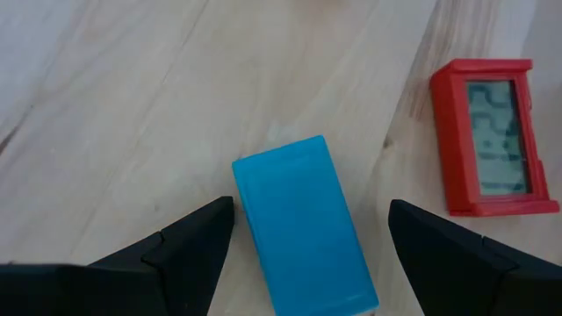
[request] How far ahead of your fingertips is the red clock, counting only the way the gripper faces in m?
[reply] 0.01 m
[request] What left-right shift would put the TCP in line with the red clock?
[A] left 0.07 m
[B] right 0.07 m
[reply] B
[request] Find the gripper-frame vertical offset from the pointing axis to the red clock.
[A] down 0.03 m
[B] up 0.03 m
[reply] B
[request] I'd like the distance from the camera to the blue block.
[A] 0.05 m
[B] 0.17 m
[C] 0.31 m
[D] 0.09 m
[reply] D
